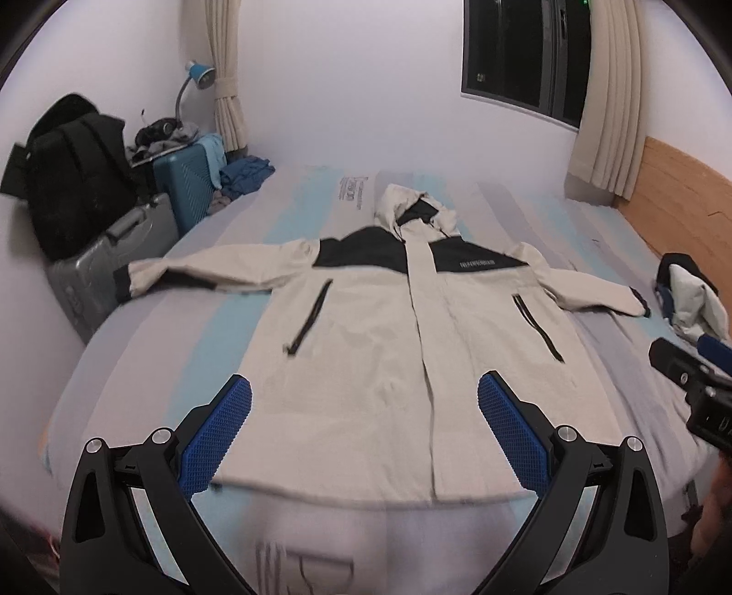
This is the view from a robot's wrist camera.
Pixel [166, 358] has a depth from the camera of 14.6 inches.
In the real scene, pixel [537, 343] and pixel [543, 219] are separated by 27.4 inches, point to point.
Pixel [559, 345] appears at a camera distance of 16.0 inches.
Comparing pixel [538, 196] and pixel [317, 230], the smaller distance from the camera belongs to pixel [317, 230].
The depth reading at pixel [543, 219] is 34.4 inches.
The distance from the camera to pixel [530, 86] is 34.9 inches.
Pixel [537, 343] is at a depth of 16.2 inches.
